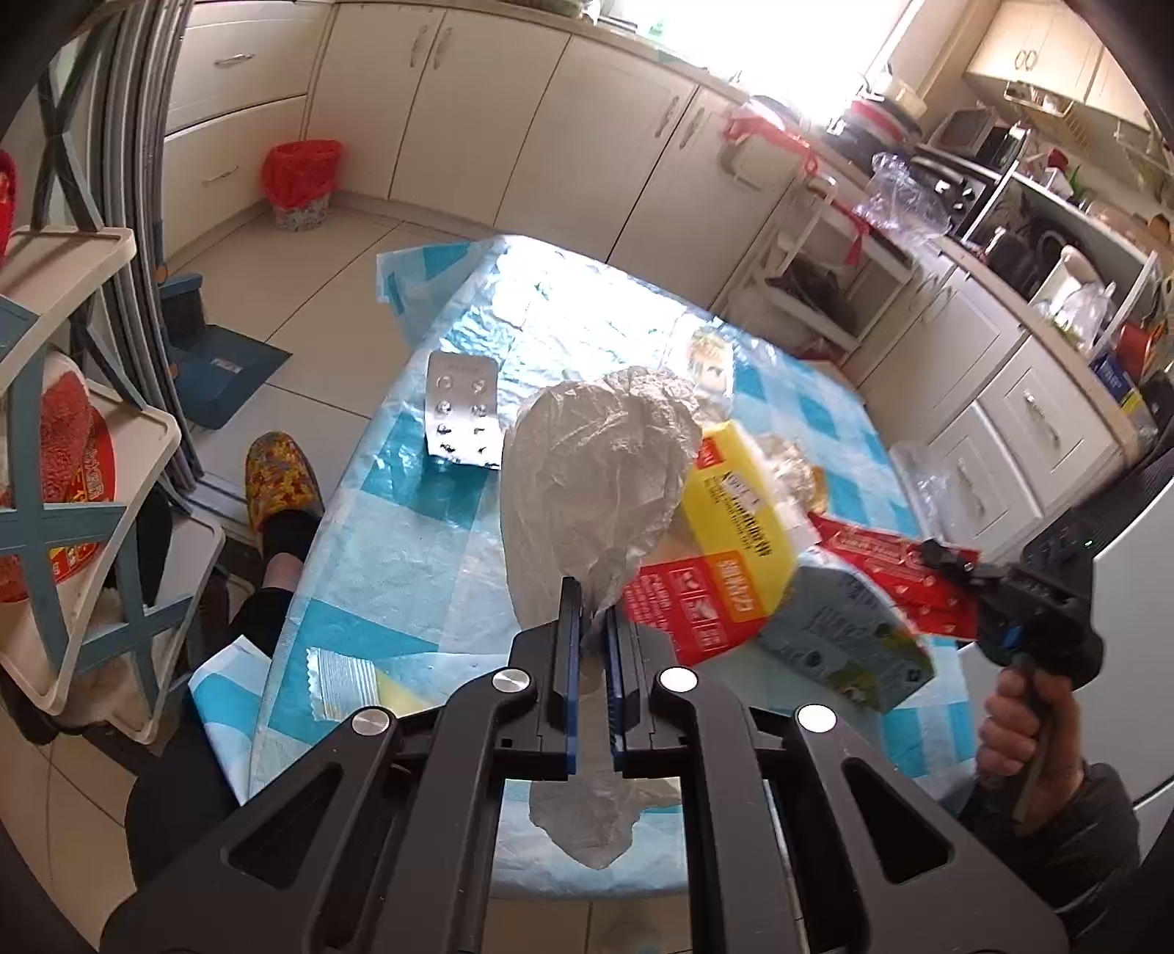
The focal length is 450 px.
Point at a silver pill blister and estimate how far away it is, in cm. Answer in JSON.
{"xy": [460, 412], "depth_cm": 24.6}
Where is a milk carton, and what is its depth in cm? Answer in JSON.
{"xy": [843, 630], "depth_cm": 20.7}
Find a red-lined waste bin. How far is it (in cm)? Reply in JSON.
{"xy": [302, 183], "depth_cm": 87.7}
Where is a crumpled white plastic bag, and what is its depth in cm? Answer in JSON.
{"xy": [596, 477], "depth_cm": 10.3}
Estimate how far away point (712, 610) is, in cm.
18.0
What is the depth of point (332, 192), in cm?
101.7
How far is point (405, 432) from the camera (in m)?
0.222
